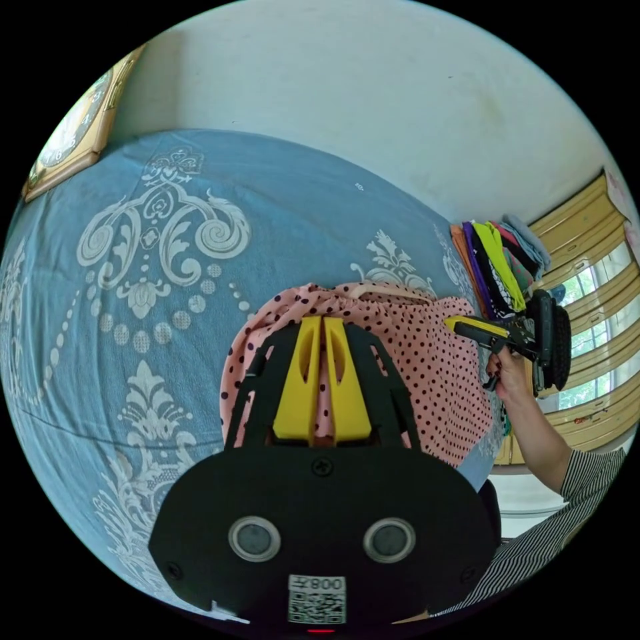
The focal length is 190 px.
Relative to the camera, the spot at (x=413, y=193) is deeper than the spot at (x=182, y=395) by 56.8 centimetres.
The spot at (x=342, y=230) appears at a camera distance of 37.8 centimetres.
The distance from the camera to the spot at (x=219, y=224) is 25.0 centimetres.
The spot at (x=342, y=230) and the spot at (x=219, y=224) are 25.0 centimetres apart.
